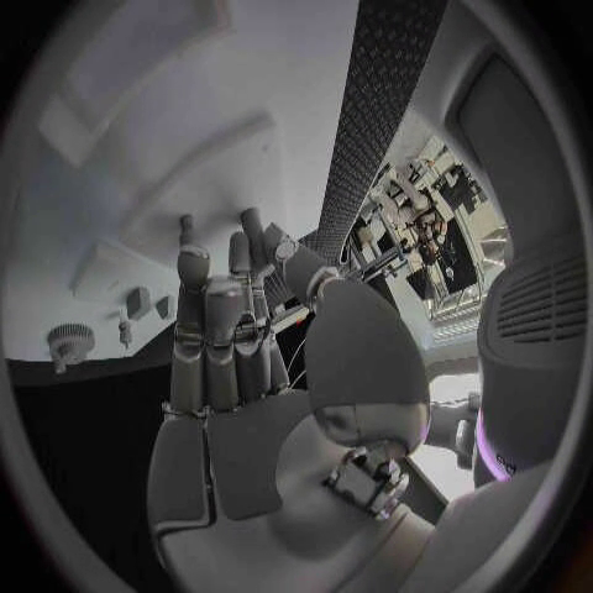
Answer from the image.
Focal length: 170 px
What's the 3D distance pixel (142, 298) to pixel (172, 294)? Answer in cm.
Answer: 5 centimeters.
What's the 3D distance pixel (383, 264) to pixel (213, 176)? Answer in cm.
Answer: 131 centimeters.
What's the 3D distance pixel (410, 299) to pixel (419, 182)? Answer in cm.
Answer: 193 centimeters.
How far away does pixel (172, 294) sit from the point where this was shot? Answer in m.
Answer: 0.16 meters.
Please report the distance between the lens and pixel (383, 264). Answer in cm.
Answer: 115 centimeters.
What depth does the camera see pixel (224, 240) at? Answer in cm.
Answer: 15 centimeters.
